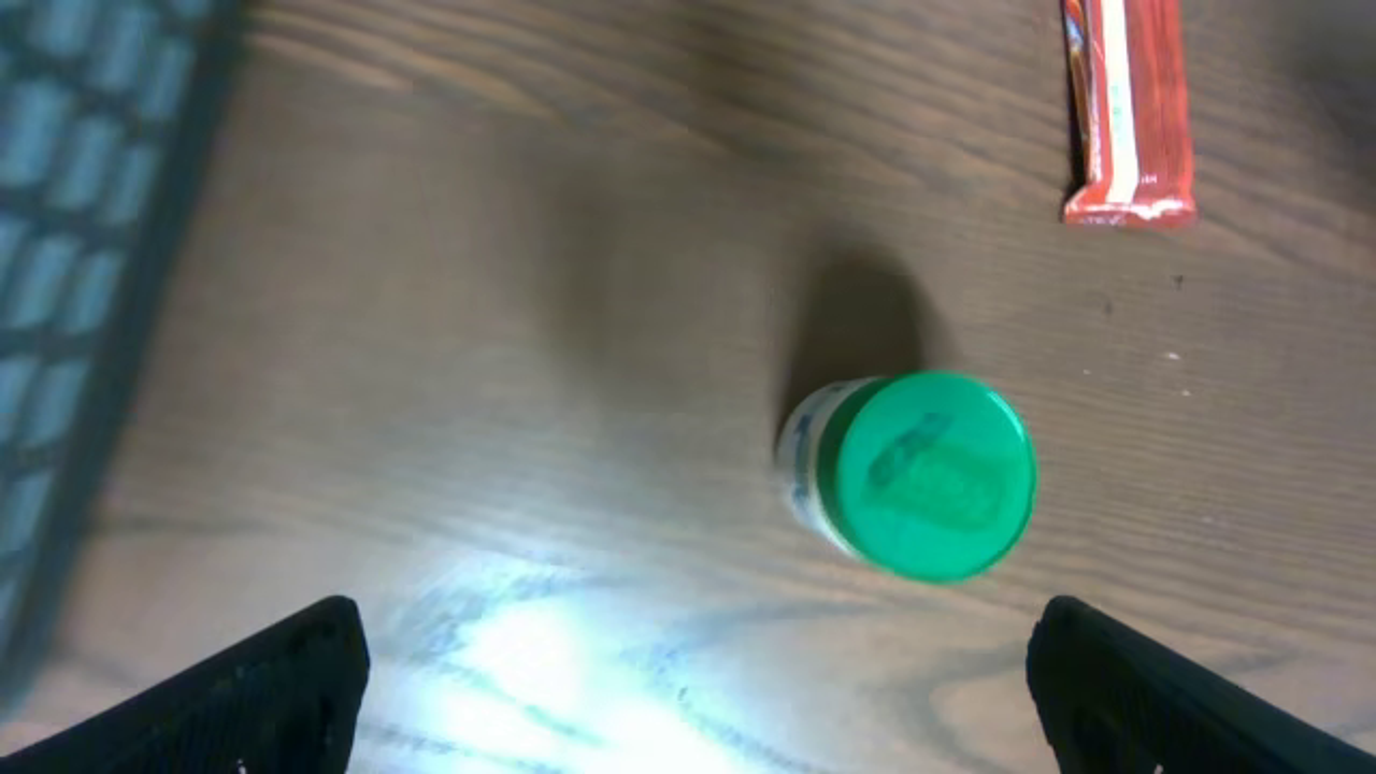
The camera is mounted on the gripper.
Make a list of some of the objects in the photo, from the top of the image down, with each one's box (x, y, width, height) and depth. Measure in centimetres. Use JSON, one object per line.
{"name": "red candy wrapper", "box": [1064, 0, 134, 228], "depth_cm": 29.4}
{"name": "green lid container", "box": [776, 372, 260, 211], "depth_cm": 21.4}

